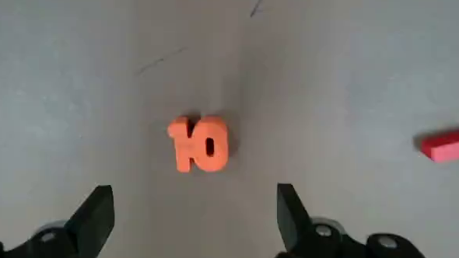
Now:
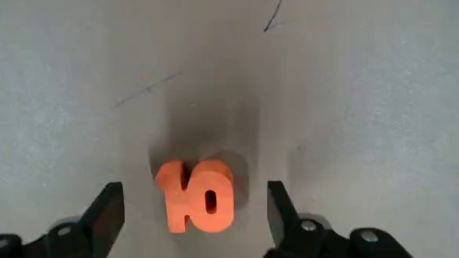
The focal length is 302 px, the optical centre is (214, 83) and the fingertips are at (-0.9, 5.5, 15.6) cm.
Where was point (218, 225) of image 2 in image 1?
[215, 166]
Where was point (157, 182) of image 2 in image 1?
[168, 131]
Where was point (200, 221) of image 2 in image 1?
[201, 163]
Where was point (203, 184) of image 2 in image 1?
[204, 133]
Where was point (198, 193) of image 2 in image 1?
[200, 140]
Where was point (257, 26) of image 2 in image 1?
[245, 12]
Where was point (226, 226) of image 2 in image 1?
[222, 166]
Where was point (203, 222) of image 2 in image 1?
[204, 163]
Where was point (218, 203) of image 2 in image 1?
[216, 148]
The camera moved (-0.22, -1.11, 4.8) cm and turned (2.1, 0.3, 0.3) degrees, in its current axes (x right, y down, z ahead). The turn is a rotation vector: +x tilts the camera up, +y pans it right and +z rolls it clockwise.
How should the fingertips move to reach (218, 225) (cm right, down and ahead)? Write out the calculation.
Match in image 1: (215, 166)
Lens distortion: small
Corrected for the turn = (215, 166) rotated by (-2.1, -0.3, -0.3) degrees = (214, 178)
Shift in y = 178 - 225 = -47 px
Pixels from centre = 178 - 83 = 95 px
Depth = (focal length * move down - pixels from centre * move ahead) / shift = (302 * (-1.11) - 95 * 4.8) / (-47) = (-335.22 - 456) / (-47) = -791.22 / (-47) = 16.8 cm
Right of the camera = (x - centre x) * depth / focal length = (218 - 214) * 16.8 / 302 = 0.2 cm
Down from the camera = (y - centre y) * depth / focal length = (225 - 83) * 16.8 / 302 = 7.9 cm
Offset = (right, down, depth) - fingertips = (0.2, 7.9, 16.8) - (-0.9, 5.5, 15.6) = (1.1, 2.4, 1.2) cm
Would closing now pinch that exact spot? no
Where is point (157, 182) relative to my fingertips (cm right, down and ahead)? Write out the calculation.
Match in image 1: (168, 131)
Lens distortion: small
Corrected for the turn = (168, 131) rotated by (-2.1, -0.3, -0.3) degrees = (166, 143)
Shift in y = 143 - 182 = -39 px
Pixels from centre = 143 - 83 = 60 px
Depth = (focal length * move down - pixels from centre * move ahead) / shift = (302 * (-1.11) - 60 * 4.8) / (-39) = (-335.22 - 288) / (-39) = -623.22 / (-39) = 16.0 cm
Right of the camera = (x - centre x) * depth / focal length = (157 - 214) * 16.0 / 302 = -3.0 cm
Down from the camera = (y - centre y) * depth / focal length = (182 - 83) * 16.0 / 302 = 5.2 cm
Offset = (right, down, depth) - fingertips = (-3.0, 5.2, 16.0) - (-0.9, 5.5, 15.6) = (-2.1, -0.3, 0.4) cm
Would closing now pinch that exact spot? maybe
